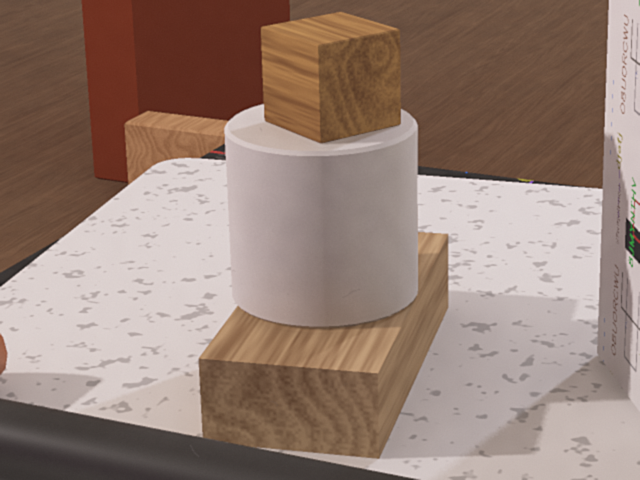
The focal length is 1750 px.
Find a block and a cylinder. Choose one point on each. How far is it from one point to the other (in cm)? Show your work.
Block: at (322, 373), depth ≈ 53.9 cm
Cylinder: at (322, 223), depth ≈ 55.3 cm
Offset across the image ≈ 4.6 cm
Depth offset = 55.3 - 53.9 = 1.4 cm
Distance = √(offset across the image² + depth offset²) = √(4.6² + 1.4²) = 4.8 cm
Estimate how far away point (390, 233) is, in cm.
56.3
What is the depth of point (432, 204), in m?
0.763
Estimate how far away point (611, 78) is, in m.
0.571
